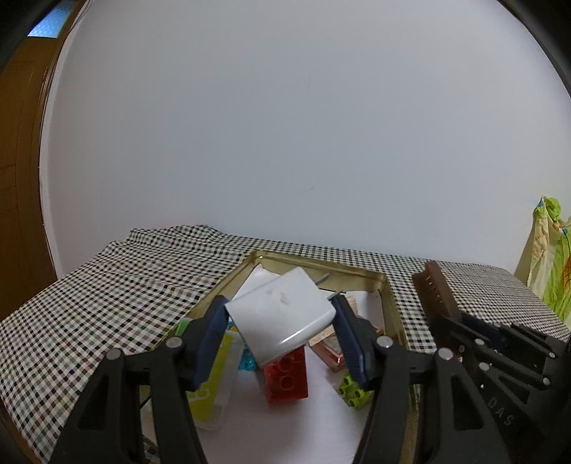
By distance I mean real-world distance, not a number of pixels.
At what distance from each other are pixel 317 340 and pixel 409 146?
1.395 ft

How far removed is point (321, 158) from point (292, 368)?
391 mm

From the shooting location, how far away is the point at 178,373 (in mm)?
63

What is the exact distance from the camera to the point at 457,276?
1.195 feet

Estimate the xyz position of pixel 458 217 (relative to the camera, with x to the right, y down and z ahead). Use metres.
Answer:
(0.439, -0.062, 0.407)

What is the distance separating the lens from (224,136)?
42.4cm

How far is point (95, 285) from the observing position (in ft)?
0.792

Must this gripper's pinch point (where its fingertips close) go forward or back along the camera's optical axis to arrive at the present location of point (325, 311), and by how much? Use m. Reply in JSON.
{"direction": "back", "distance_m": 0.032}

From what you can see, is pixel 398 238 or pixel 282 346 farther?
pixel 398 238

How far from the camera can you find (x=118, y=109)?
41.0 cm

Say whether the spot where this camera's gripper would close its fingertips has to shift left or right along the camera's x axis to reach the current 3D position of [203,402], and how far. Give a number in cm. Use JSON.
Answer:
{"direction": "left", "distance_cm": 4.6}

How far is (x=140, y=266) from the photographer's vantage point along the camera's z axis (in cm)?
31.5

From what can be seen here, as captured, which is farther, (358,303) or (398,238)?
(398,238)

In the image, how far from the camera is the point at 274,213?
47.8 centimetres

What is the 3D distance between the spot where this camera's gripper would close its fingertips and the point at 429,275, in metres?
0.148

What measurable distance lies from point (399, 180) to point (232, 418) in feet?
1.592

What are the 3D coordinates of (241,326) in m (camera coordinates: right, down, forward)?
(-0.018, 0.039, 0.096)

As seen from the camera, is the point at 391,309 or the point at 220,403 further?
the point at 391,309

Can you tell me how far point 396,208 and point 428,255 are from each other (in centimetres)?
15.8

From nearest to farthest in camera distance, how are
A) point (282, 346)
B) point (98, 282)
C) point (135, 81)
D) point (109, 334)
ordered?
point (282, 346)
point (109, 334)
point (98, 282)
point (135, 81)

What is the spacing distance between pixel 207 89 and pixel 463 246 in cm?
74.0

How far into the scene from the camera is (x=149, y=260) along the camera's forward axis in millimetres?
330

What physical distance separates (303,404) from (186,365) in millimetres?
117

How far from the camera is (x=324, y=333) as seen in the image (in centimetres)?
18.3

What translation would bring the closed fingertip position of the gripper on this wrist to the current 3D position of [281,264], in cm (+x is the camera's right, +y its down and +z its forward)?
(0.1, -0.5, 17.1)

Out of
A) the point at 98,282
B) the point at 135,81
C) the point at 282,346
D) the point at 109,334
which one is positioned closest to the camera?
the point at 282,346

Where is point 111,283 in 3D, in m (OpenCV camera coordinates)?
(-0.255, 0.061, 0.253)
